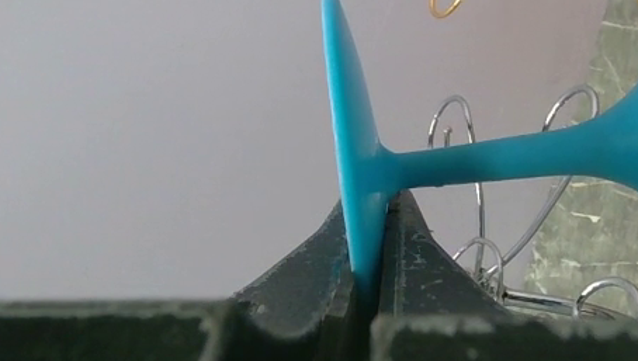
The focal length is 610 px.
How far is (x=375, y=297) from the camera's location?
0.082 metres

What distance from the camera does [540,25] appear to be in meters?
0.755

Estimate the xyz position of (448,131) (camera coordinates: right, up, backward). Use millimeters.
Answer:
(155, 58, -705)

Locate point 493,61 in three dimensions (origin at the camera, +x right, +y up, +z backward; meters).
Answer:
(0.221, 0.150, -0.737)

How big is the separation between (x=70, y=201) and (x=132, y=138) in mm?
79

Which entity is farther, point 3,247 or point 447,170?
point 3,247

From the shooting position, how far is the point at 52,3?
585mm

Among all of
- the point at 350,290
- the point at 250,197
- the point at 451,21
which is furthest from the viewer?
the point at 451,21

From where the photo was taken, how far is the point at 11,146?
587mm

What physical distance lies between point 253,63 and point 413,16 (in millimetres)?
199

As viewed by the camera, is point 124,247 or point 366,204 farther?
point 124,247

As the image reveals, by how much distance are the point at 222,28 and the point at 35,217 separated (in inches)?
9.72

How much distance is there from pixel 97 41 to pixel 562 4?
56.8cm

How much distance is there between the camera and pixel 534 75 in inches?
29.78

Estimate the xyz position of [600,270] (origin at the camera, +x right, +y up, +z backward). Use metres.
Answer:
(0.315, -0.102, -0.650)

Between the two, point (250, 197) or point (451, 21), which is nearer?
point (250, 197)

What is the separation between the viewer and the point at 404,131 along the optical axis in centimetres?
70.8

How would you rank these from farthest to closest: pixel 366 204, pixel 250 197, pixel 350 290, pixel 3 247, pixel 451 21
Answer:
pixel 451 21
pixel 250 197
pixel 3 247
pixel 366 204
pixel 350 290

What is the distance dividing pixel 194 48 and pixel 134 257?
8.40 inches

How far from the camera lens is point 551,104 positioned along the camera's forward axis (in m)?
0.767

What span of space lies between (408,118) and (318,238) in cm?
61.6

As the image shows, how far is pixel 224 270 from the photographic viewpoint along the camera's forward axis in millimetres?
656

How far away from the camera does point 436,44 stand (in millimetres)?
711
